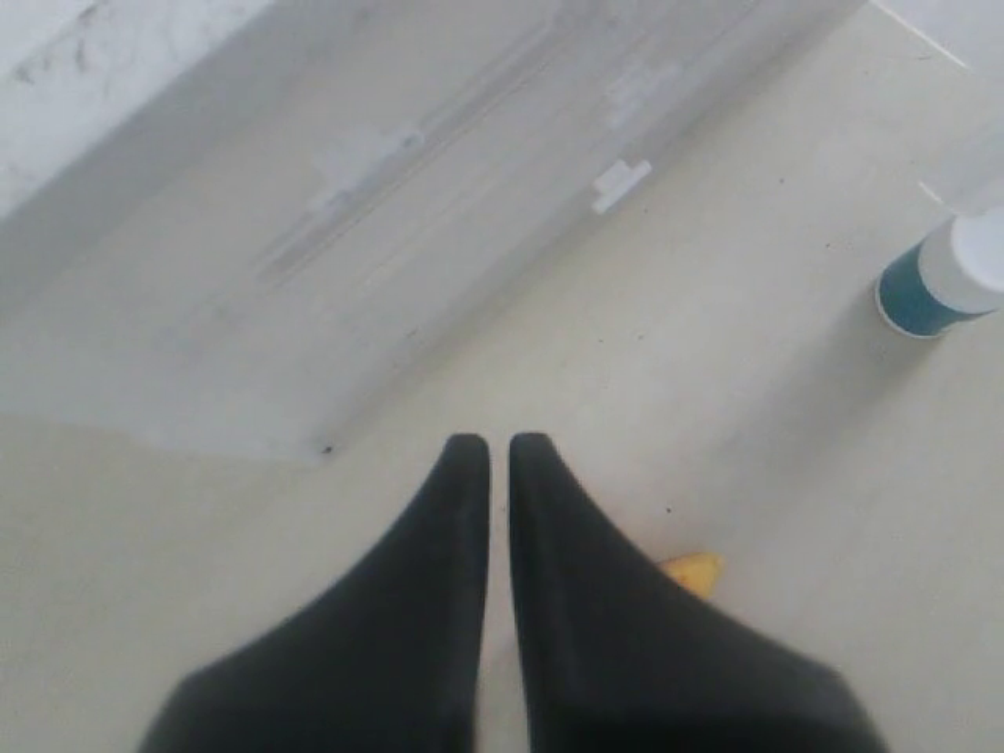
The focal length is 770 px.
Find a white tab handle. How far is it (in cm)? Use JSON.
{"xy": [623, 184], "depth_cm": 36.0}
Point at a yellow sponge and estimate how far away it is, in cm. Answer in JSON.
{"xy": [694, 573], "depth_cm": 30.5}
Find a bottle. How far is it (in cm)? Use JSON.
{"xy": [949, 281], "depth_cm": 27.6}
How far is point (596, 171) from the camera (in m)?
0.36
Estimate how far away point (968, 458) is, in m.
0.31
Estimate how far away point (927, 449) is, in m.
0.32
